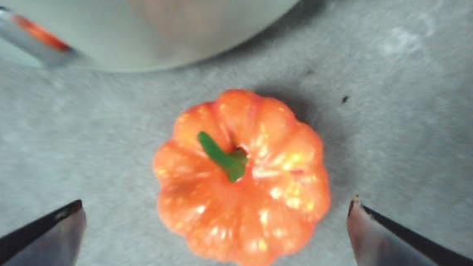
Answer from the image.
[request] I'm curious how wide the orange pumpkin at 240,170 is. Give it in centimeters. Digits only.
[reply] 7.5
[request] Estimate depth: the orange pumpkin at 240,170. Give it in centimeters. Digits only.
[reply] 16.0
